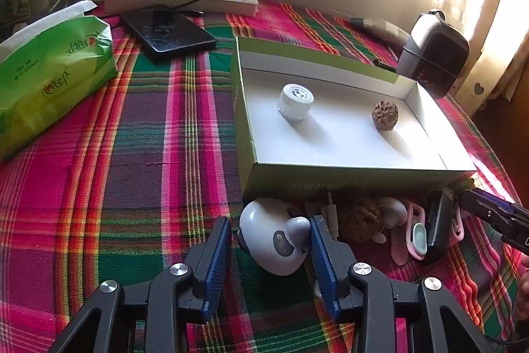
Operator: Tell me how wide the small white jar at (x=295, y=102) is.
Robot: 1.0 inches.
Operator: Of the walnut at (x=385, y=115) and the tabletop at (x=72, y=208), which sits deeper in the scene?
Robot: The walnut.
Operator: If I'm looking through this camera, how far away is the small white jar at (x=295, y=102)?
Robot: 7.2 inches.
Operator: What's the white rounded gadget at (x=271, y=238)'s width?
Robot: 1.5 inches.
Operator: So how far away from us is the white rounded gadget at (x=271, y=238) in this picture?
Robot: 4.3 inches.
